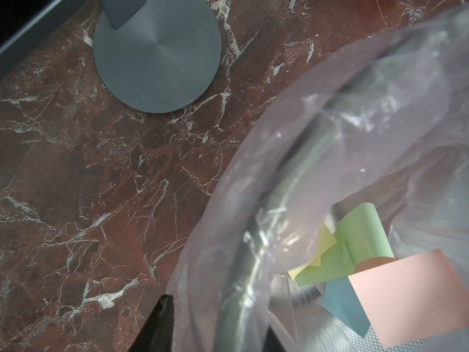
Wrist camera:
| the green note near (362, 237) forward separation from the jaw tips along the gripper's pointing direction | 10 cm |
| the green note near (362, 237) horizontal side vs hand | Right |
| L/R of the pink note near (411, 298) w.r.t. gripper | Right |
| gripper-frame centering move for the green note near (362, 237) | 16 cm to the right; 5 cm down |
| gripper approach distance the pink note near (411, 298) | 5 cm |
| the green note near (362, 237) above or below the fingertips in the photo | Above |
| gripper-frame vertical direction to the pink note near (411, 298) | Down |
